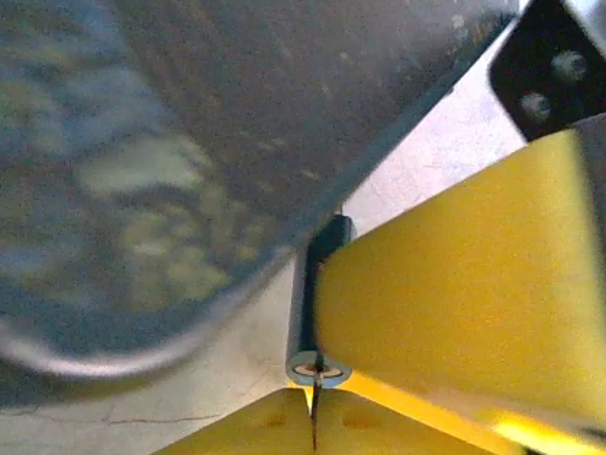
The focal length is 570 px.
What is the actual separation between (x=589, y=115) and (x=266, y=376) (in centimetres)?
10.6

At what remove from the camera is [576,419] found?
5.7 centimetres

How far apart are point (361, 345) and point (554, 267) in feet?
0.09

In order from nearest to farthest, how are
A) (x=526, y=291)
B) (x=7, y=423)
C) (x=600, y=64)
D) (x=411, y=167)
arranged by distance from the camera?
1. (x=526, y=291)
2. (x=7, y=423)
3. (x=600, y=64)
4. (x=411, y=167)

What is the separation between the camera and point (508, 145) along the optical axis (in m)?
0.41

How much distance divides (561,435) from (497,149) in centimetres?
34.6

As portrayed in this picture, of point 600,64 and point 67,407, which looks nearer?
point 67,407

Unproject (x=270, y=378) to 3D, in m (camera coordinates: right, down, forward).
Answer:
(-0.008, 0.040, 0.151)

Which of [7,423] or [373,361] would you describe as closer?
[373,361]

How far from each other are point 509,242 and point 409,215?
1.6 cm

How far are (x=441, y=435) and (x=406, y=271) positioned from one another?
0.02 m

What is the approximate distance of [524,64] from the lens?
153 mm

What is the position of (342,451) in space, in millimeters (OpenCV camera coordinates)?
(5, 28, 71)

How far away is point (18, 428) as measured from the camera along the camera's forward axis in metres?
0.10

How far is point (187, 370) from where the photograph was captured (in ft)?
0.42

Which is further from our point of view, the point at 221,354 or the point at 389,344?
the point at 221,354

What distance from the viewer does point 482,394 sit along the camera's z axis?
6.4 centimetres

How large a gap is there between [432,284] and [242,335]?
3.26 inches

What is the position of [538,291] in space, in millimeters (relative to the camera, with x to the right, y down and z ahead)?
(26, 7, 63)

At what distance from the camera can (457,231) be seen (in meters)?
0.07

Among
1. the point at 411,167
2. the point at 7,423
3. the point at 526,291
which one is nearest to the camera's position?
the point at 526,291

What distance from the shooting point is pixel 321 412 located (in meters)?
0.08

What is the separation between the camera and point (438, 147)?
0.29m
